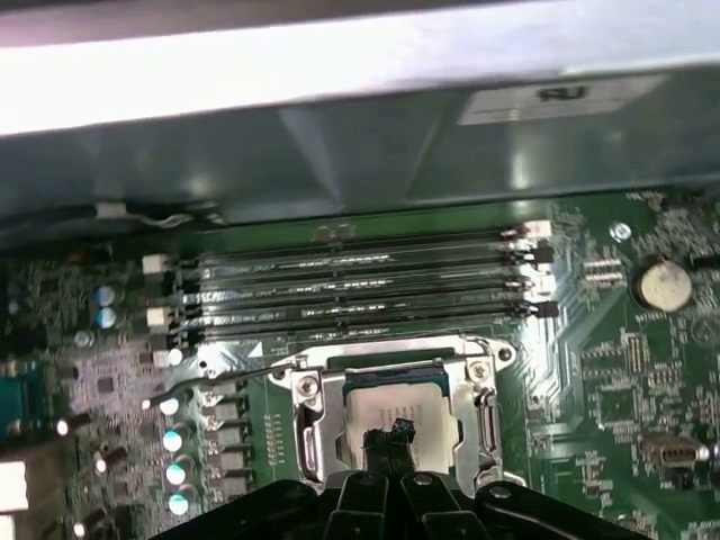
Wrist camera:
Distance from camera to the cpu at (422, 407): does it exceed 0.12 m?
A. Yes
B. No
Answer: A
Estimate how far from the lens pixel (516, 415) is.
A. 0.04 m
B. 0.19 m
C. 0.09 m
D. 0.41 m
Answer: B
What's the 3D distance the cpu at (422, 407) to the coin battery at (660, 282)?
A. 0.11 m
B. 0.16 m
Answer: A
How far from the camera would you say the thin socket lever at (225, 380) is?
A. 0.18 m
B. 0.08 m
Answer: A
